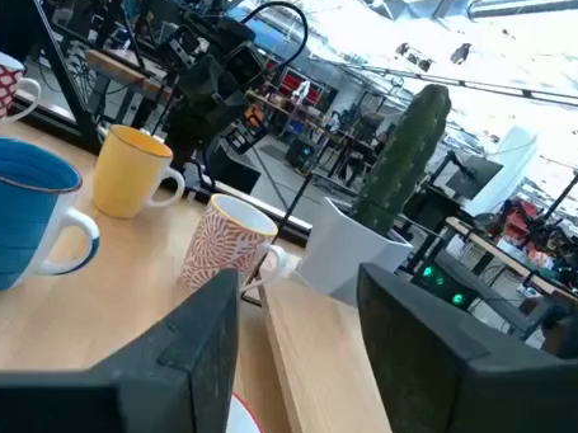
Operator: What length does the cactus have? Round it.
Robot: About 8 inches, I think.
Operator: What's the cactus's width? Round it.
Robot: I'd say 2 inches.
